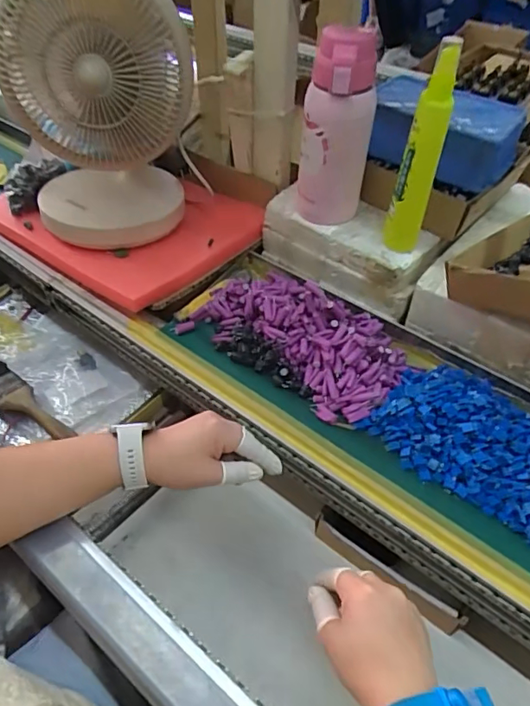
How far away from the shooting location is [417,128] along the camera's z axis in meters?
0.542

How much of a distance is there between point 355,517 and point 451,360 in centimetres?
21.0

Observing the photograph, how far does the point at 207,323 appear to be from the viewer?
631 mm

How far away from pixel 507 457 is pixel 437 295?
0.678ft

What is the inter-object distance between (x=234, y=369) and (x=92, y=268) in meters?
0.227

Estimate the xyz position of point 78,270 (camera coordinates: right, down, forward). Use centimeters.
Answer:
(-23.1, -10.1, 64.3)

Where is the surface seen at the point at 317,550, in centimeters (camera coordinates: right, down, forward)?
(5.6, 21.2, 54.5)

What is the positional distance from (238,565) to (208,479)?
150mm

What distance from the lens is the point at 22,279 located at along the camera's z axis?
73.0 cm

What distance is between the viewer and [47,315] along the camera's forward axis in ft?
2.491

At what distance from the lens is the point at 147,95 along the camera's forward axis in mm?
587

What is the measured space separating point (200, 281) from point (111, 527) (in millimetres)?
315

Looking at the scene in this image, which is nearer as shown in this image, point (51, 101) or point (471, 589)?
point (471, 589)

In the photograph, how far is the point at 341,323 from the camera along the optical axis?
584mm

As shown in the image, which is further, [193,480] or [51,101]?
[51,101]

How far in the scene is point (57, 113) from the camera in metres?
0.598

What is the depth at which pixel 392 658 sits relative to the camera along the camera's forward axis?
1.123ft

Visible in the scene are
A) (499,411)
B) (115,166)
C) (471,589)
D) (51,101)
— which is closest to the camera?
(471,589)

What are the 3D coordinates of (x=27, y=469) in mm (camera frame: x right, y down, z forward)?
(-203, 100, 430)

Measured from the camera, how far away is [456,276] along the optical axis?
56.1 centimetres

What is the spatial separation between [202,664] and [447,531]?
0.767ft

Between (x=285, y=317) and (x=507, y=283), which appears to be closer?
(x=507, y=283)

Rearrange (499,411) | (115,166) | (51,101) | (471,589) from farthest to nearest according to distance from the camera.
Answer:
1. (115,166)
2. (51,101)
3. (499,411)
4. (471,589)
